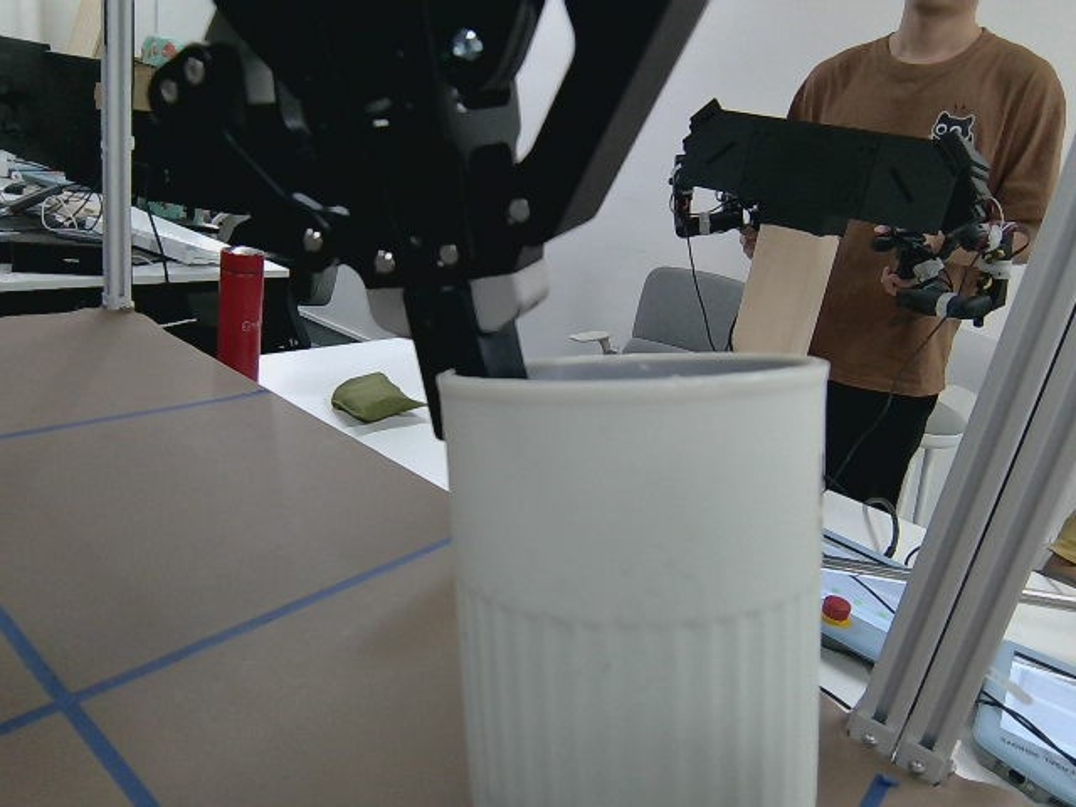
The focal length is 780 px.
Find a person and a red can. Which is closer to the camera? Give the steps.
Person: at (883, 320), depth ≈ 149.7 cm
Red can: at (241, 310), depth ≈ 121.0 cm
Depths: 121.0 < 149.7
Closer to the camera: red can
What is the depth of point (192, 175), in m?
0.188
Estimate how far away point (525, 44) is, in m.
0.157
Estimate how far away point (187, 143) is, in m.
0.185
